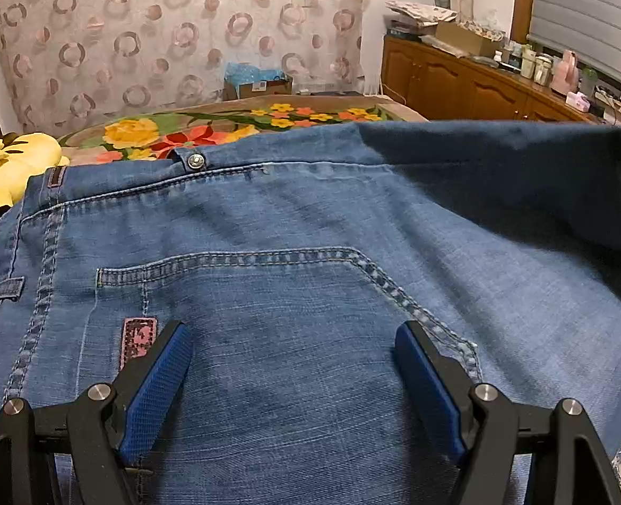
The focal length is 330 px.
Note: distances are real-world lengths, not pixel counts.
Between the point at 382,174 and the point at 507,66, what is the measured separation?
5.448 ft

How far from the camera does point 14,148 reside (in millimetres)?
541

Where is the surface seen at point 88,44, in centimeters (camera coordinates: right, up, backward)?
(-108.3, 102.9, -111.6)

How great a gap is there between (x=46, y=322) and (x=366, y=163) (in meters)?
0.20

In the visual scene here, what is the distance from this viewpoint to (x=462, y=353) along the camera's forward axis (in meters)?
0.12

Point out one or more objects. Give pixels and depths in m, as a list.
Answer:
- jeans (301, 259): 0.151 m

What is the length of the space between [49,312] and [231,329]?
0.10m

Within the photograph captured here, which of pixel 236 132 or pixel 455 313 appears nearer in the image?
pixel 455 313

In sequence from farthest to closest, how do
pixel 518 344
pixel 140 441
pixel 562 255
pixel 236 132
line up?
1. pixel 236 132
2. pixel 562 255
3. pixel 518 344
4. pixel 140 441

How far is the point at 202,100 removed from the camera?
1588 millimetres

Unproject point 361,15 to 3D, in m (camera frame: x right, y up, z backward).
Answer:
(0.317, 1.358, -1.536)

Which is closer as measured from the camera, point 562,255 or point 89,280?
point 89,280

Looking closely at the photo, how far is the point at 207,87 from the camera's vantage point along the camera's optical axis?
5.085 ft

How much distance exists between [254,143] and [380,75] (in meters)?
2.07

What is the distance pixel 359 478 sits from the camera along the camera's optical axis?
0.09 meters

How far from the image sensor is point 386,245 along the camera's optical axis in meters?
0.16

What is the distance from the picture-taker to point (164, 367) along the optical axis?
0.09 metres

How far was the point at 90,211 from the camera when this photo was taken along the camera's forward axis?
0.520ft
